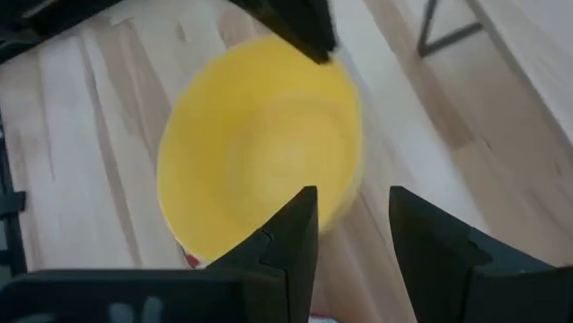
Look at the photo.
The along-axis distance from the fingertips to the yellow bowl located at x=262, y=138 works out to 0.09 m.
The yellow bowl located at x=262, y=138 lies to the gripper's left.
